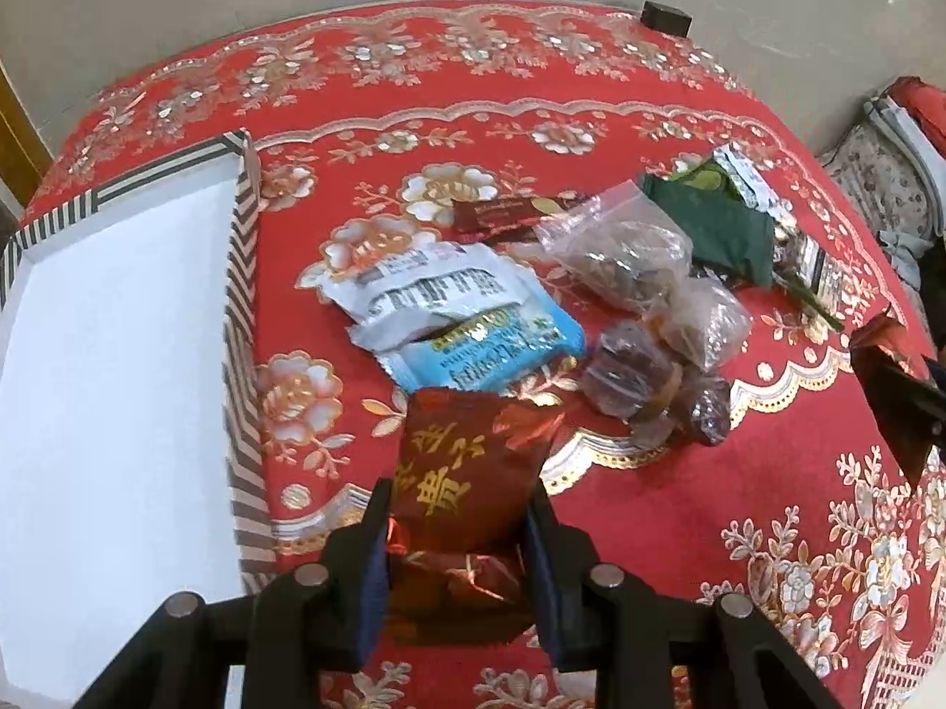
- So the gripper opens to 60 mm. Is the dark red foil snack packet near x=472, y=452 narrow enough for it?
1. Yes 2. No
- 1
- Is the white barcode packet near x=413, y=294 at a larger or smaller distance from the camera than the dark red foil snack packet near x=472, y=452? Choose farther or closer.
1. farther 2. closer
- 1
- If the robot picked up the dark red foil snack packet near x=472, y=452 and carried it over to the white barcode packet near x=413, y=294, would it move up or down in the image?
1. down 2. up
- 2
